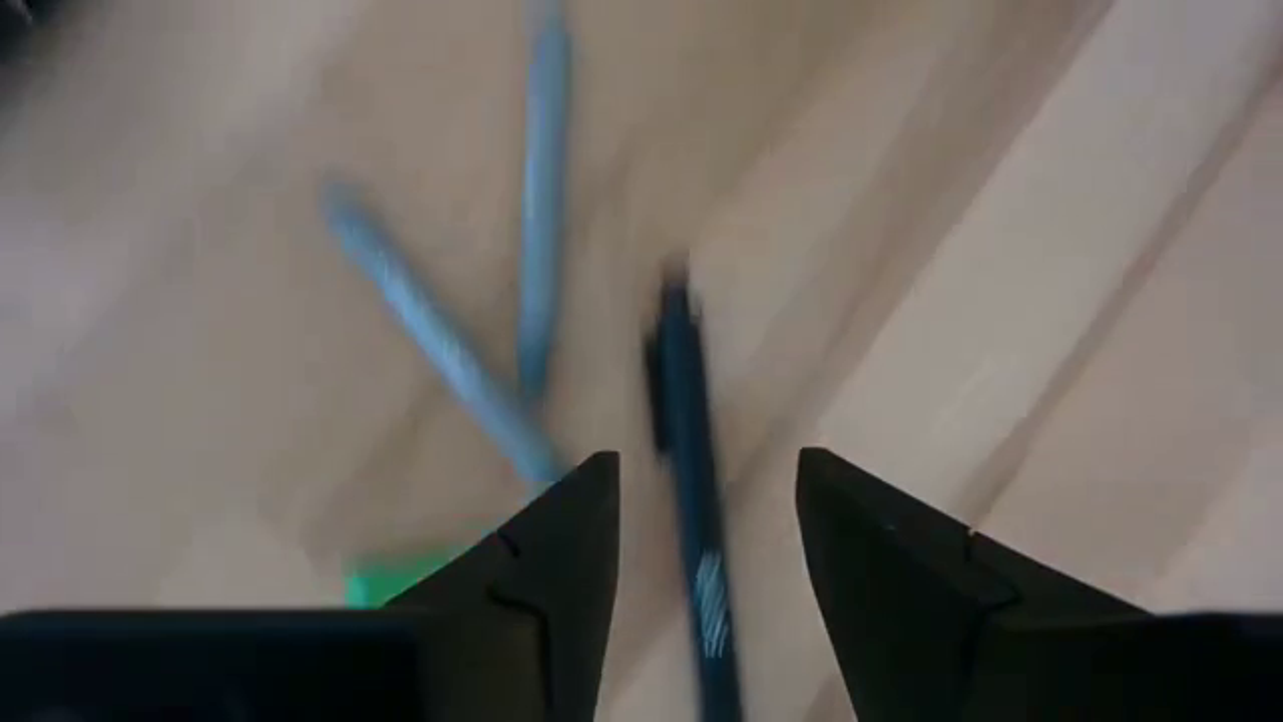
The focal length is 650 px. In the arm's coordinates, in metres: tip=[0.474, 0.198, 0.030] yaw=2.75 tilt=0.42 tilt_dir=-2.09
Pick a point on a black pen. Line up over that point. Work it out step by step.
Black pen: at (690, 510)
Going straight down, the gripper lands at: (685, 457)
Offset right in the image ≈ 0.001 m
Offset up in the image ≈ -0.011 m
Image right, in the arm's axes = (cos(yaw), sin(yaw)) = (cos(2.75), sin(2.75)) = (-0.924, 0.382)
Image up, in the arm's axes = (-sin(yaw), cos(yaw)) = (-0.382, -0.924)
Move = offset right · image right + offset up · image up = 0.001 · (-0.924, 0.382) + (-0.011) · (-0.382, -0.924) = (0.003, 0.011) m
New position = tip + move = (0.474, 0.198) + (0.003, 0.011) = (0.477, 0.209) m
Distance to move = √(0.003² + 0.011²) = 0.011 m
Lined up before moving (within 0.02 m)? 0.011 < 0.02, so yes
